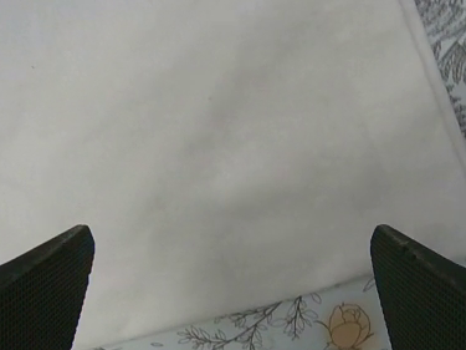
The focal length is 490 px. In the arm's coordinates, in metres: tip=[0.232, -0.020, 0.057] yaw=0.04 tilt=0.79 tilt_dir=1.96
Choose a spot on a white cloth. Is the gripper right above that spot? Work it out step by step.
White cloth: at (173, 62)
Going straight down, the gripper lands at: (271, 207)
Error right in the image ≈ -0.042 m
Error up in the image ≈ 0.058 m
Image right, in the arm's axes = (cos(yaw), sin(yaw)) = (cos(0.04), sin(0.04)) = (0.999, 0.040)
Image up, in the arm's axes = (-sin(yaw), cos(yaw)) = (-0.040, 0.999)
Move = error right * image right + error up * image up = -0.042 * (0.999, 0.040) + 0.058 * (-0.040, 0.999) = (-0.044, 0.056) m
New position = tip + move = (0.232, -0.020) + (-0.044, 0.056) = (0.188, 0.036) m
Distance to move = sqrt((-0.044)^2 + 0.056^2) = 0.071 m
Lined up (within 0.02 m)? 0.071 >= 0.02, so no
